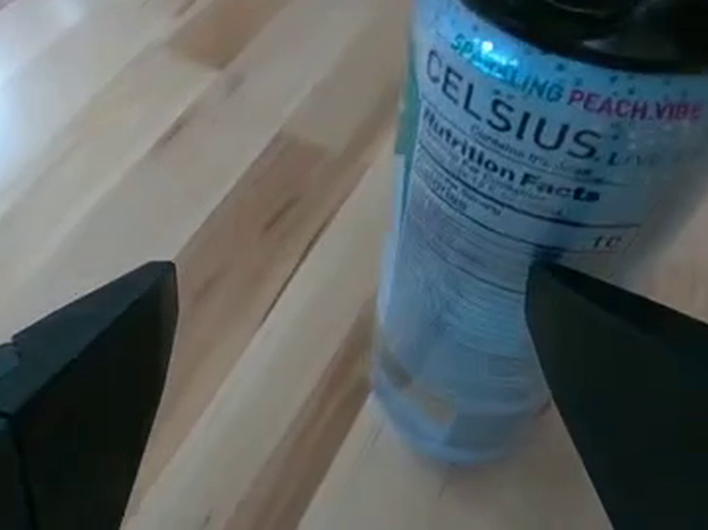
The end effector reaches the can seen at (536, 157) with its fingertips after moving 2.5 centimeters right, 2.6 centimeters up and 0.4 centimeters back.
